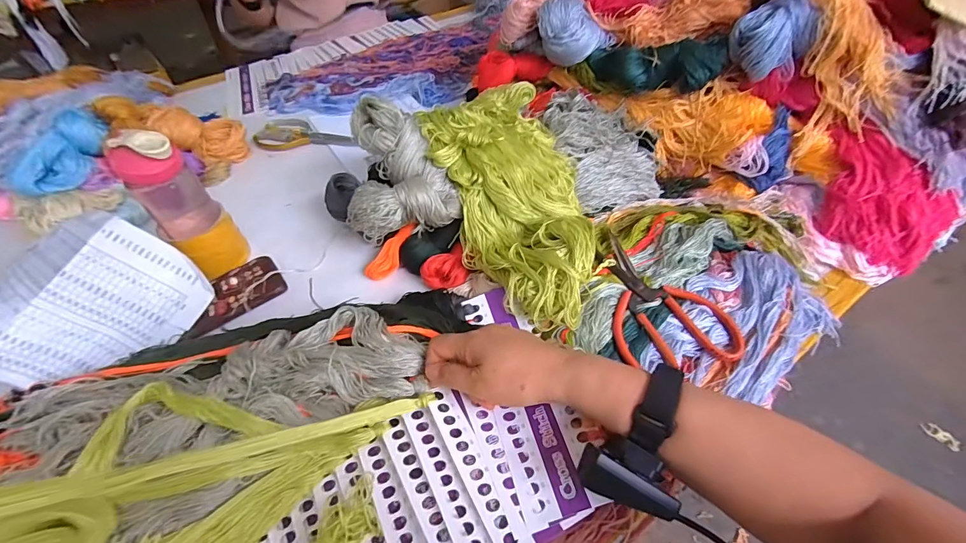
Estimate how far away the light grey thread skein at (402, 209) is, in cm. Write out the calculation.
Endpoints: (346, 220), (455, 189)
Physical size ≈ 14.6 cm
Apparent size = √((455 - 346)² + (220 - 189)²) = 113 px
Focal length ≈ 410 px
Depth = focal length · physical size / apparent size = 410 · 14.6 / 113 = 53.0 cm
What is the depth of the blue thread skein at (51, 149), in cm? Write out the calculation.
Endpoints: (17, 193), (97, 115)
Physical size ≈ 16.2 cm
Apparent size = √((97 - 17)² + (193 - 115)²) = 112 px
Depth = focal length · physical size / apparent size = 410 · 16.2 / 112 = 59.3 cm
